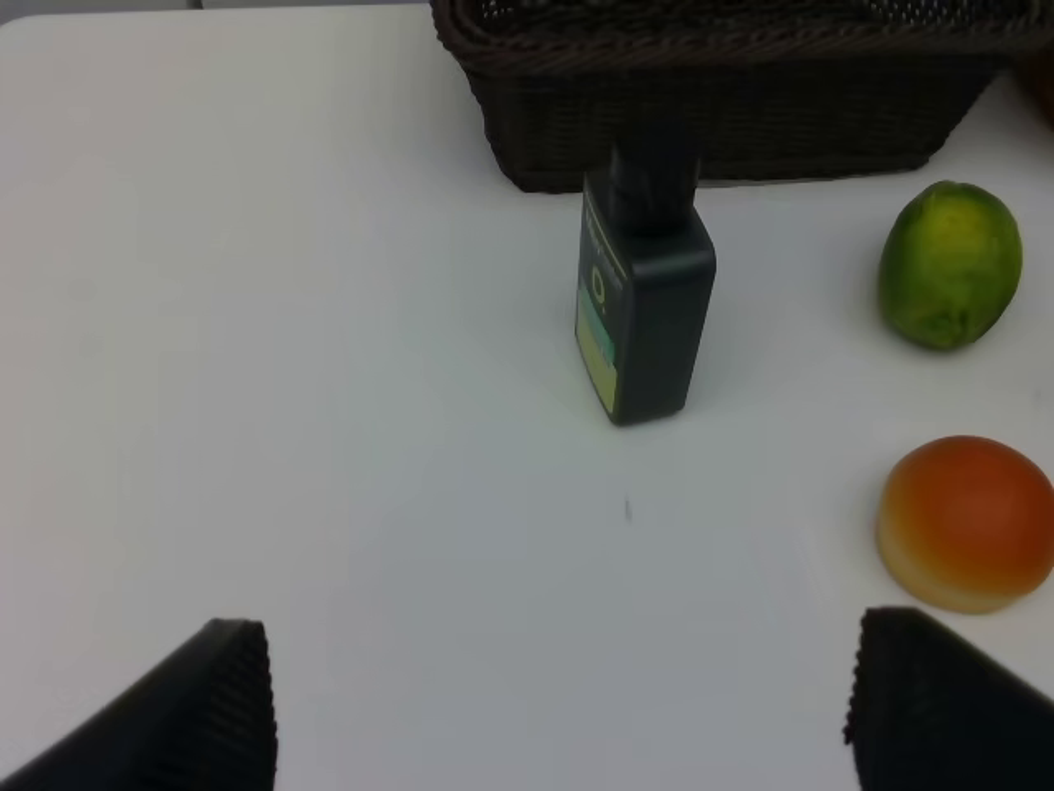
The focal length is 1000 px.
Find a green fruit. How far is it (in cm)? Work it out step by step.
Position in the image: (949, 272)
Endpoints: (913, 339), (987, 192)
Size in the image = sqrt((987 - 913)^2 + (339 - 192)^2) = 165 px
True size: about 7.0 cm
Depth = focal length * true size / size in the image = 1000 * 7.0 / 165 = 42.4 cm
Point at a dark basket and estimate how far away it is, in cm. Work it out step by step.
Position in the image: (792, 89)
Endpoints: (476, 96), (977, 96)
Size in the image = 977 - 476 = 501 px
True size: about 23.9 cm
Depth = focal length * true size / size in the image = 1000 * 23.9 / 501 = 47.7 cm
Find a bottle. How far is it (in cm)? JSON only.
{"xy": [646, 259], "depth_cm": 35.0}
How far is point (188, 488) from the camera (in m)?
0.413
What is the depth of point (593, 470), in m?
0.423
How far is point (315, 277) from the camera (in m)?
0.486
